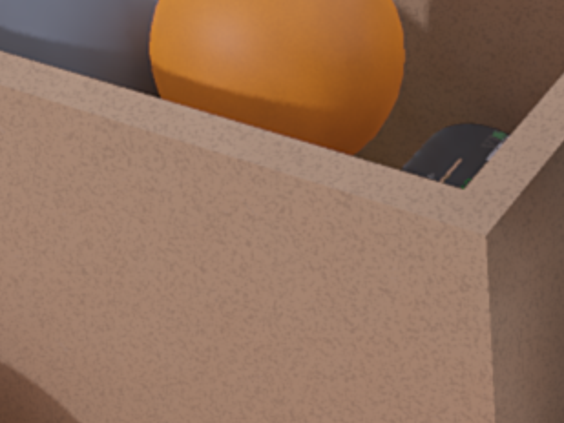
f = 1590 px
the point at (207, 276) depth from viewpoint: 467 mm
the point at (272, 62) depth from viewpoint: 483 mm
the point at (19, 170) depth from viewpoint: 489 mm
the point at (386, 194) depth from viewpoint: 408 mm
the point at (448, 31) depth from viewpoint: 613 mm
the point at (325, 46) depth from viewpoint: 485 mm
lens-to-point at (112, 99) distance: 457 mm
